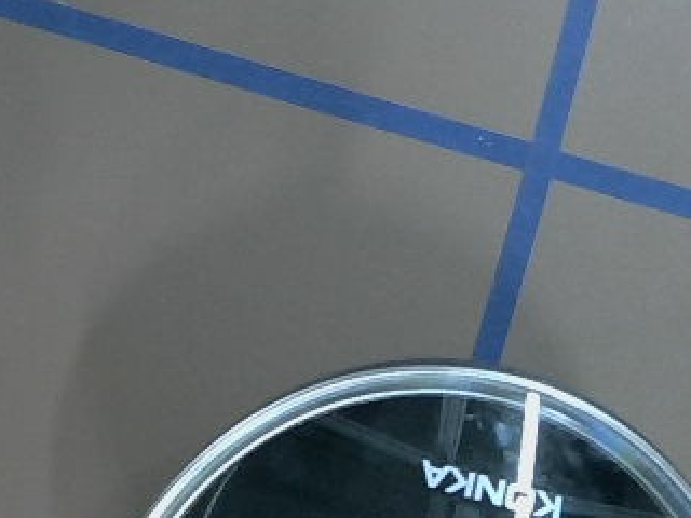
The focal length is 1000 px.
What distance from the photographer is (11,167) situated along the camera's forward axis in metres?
0.34

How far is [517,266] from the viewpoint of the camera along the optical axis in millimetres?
345

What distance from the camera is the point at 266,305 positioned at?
342 mm

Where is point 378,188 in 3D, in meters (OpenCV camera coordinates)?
(0.012, -0.024, 0.345)

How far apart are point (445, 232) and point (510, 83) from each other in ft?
0.18

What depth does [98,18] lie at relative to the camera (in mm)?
345

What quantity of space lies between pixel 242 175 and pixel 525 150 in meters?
0.10

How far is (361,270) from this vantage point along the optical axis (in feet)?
1.13

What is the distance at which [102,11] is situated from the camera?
34.5 cm

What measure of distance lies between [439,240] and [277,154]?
6.3 centimetres

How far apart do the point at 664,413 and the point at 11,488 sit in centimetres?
22.4

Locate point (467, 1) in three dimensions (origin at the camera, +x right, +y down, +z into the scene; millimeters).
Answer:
(42, -89, 349)

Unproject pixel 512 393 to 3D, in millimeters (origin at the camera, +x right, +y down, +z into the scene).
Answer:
(43, 35, 257)

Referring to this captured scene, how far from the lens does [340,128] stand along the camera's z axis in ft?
1.13

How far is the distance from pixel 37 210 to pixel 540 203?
17.1 cm

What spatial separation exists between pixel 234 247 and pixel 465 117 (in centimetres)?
9.1

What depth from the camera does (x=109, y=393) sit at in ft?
1.11

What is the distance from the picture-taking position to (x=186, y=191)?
343mm
